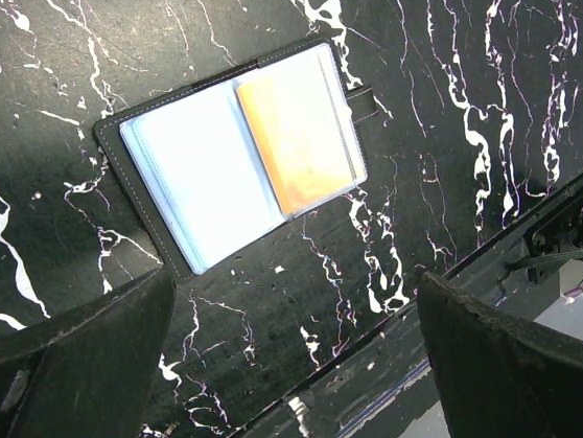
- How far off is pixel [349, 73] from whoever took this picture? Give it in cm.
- 28.2 centimetres
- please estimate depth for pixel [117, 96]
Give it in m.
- 0.217 metres
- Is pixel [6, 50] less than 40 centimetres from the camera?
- yes
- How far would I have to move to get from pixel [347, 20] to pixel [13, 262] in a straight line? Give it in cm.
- 24.5 centimetres
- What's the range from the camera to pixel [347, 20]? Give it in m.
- 0.272 metres
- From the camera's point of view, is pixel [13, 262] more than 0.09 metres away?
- yes
